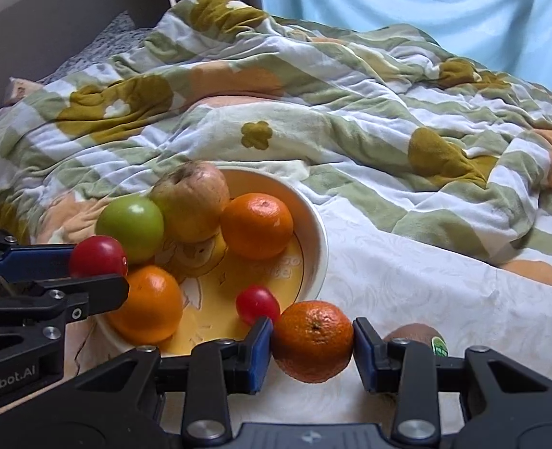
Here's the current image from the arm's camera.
depth to point (123, 416) (cm):
5.4
proximity winner point (355, 116) vs point (182, 343):
point (182, 343)
depth reading for point (86, 83) (cm):
82.1
range to point (508, 251) (cm):
47.7
